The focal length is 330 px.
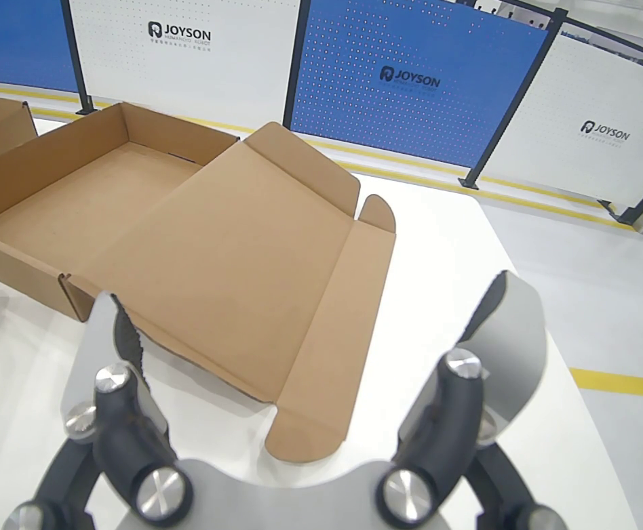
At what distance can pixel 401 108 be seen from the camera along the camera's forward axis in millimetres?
2320

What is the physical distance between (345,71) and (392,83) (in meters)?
0.320

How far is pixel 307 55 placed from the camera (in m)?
2.096

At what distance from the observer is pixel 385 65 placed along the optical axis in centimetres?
213.2

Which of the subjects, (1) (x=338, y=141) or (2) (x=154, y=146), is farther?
(1) (x=338, y=141)

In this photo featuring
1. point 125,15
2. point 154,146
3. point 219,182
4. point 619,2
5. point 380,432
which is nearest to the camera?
point 380,432

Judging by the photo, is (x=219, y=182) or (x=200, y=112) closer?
(x=219, y=182)

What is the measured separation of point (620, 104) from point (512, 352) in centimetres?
308.5

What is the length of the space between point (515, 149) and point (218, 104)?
2181mm

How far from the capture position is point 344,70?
215.4 centimetres

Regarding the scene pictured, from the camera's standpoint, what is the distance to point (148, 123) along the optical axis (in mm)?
494

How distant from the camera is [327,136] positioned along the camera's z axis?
8.116ft

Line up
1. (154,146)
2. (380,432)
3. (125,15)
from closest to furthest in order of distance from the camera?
1. (380,432)
2. (154,146)
3. (125,15)

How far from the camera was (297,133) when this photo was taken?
96.82 inches

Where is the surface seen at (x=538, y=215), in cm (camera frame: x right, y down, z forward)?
(157.7, -35.5, 247.7)

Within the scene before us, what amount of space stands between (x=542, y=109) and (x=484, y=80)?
463mm

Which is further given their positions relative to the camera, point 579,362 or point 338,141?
point 338,141

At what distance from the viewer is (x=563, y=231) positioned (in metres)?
2.395

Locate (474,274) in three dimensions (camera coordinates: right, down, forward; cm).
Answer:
(21.3, 1.4, 47.2)

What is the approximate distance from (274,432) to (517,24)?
2584mm

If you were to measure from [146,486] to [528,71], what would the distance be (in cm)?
277.2

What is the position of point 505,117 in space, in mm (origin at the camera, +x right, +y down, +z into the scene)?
(1260, -1008, 2328)

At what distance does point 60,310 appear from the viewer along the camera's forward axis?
0.920 feet
